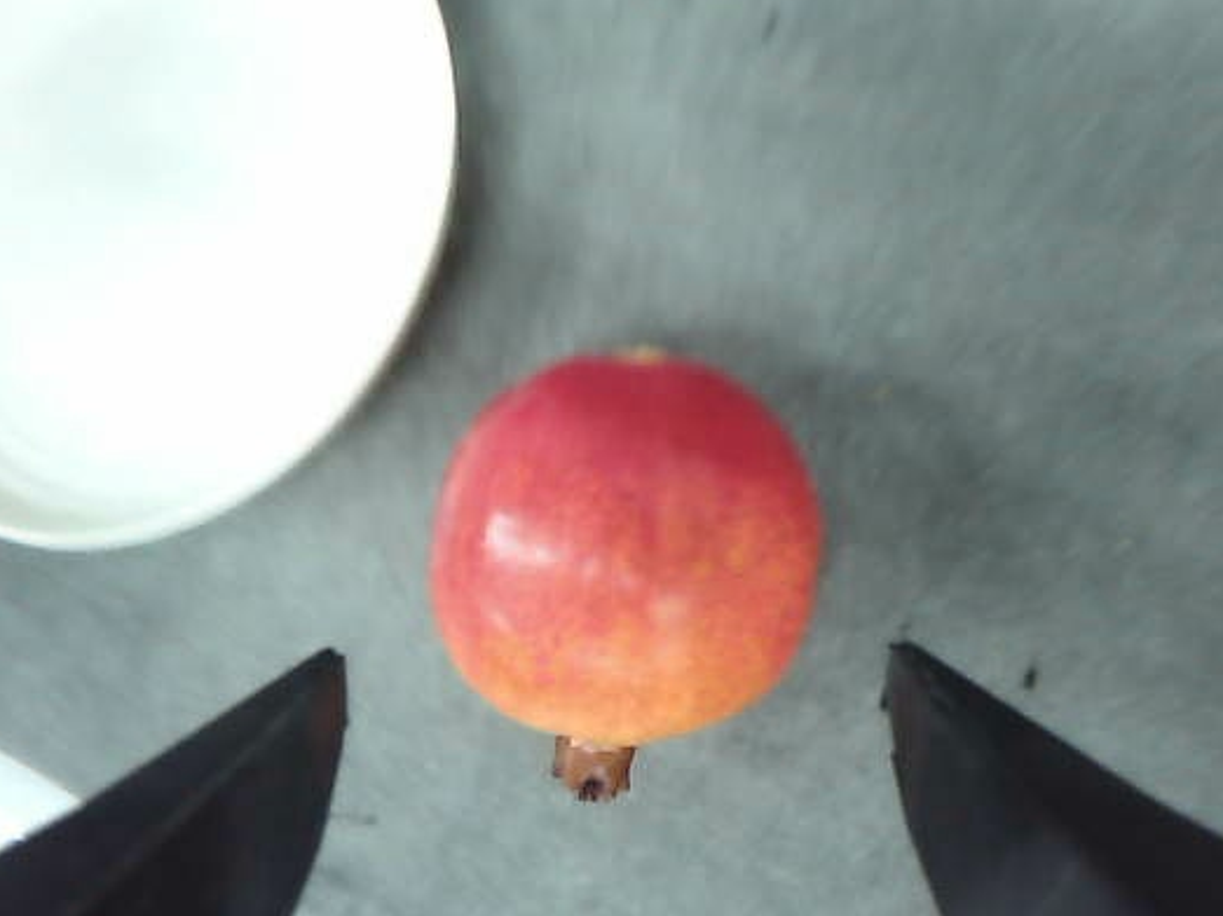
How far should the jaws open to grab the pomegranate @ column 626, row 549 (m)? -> Something like 0.075 metres.
